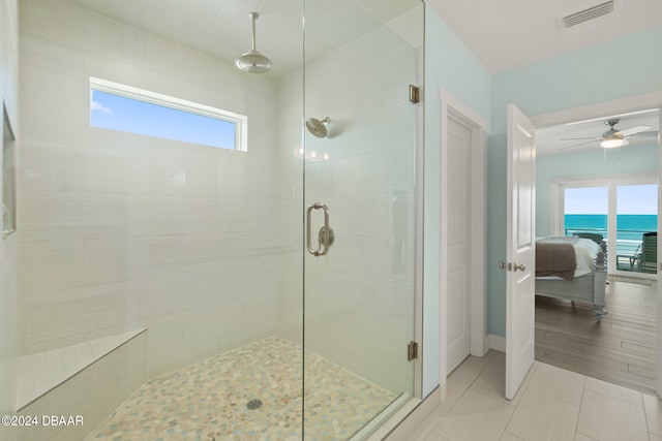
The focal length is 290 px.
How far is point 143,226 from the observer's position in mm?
1819

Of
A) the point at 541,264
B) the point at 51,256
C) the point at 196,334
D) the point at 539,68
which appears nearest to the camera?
the point at 51,256

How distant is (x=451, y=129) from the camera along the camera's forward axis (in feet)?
7.82

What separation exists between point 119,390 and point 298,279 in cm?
118

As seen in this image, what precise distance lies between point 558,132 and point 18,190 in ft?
21.3

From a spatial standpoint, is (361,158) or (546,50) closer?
(361,158)

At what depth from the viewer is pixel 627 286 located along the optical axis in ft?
17.0

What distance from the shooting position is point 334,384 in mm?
1705

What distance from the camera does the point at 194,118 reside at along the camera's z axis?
1953 mm

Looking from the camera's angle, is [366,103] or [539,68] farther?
[539,68]

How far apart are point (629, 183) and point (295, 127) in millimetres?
7674

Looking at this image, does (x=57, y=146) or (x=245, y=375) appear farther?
(x=245, y=375)

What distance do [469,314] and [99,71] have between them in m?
3.20

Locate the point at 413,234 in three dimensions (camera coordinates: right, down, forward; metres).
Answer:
(0.54, 0.09, 1.91)

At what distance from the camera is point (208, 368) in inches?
81.9

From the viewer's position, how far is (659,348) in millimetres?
2014

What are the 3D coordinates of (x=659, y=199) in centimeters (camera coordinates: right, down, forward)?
(228, -14, 204)

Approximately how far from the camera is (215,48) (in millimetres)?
1865

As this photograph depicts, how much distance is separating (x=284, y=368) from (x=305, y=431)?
753 millimetres

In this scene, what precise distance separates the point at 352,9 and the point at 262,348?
2407 millimetres

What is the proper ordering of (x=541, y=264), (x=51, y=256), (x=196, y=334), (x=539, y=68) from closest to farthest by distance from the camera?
(x=51, y=256) < (x=196, y=334) < (x=539, y=68) < (x=541, y=264)

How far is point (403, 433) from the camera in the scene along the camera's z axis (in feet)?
5.45

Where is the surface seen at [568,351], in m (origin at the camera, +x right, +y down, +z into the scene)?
(2.15, 1.19, 2.66)
